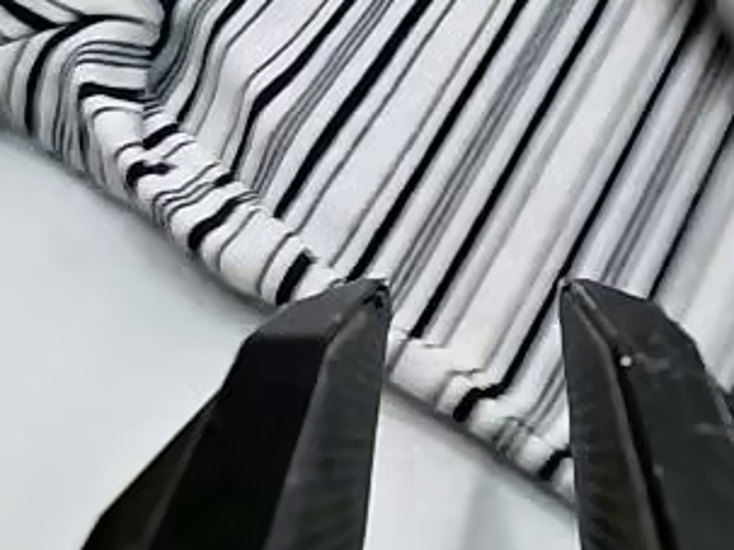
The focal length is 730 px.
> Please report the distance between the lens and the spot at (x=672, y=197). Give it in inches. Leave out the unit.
6.2
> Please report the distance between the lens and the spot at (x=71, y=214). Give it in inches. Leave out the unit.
7.3
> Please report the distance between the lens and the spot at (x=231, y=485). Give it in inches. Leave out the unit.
2.5
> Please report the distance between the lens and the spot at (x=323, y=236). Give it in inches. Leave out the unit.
6.7
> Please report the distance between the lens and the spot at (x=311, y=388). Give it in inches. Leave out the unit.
2.8
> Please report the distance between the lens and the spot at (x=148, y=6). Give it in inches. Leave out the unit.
7.7
